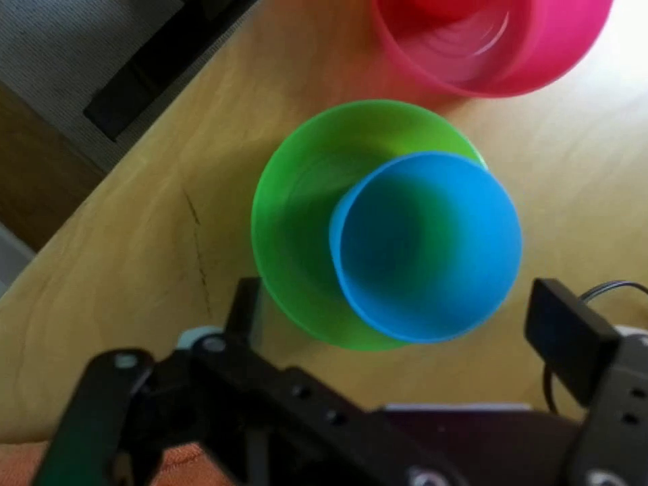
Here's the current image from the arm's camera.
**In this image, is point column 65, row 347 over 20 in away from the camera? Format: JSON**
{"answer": false}

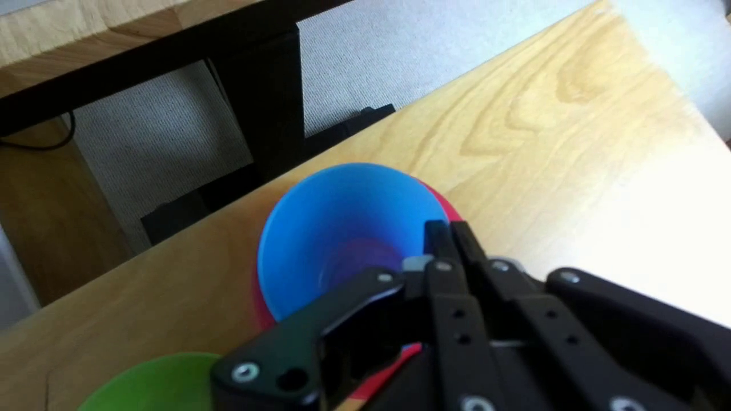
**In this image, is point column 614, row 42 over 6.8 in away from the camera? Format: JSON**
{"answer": true}

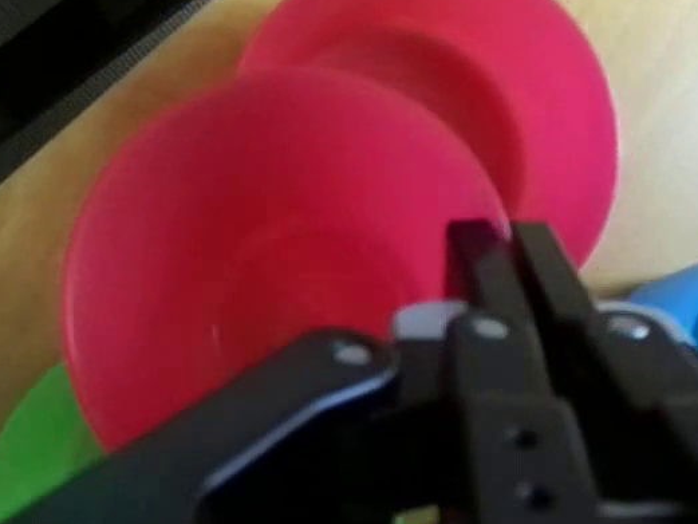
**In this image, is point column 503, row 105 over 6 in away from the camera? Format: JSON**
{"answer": true}

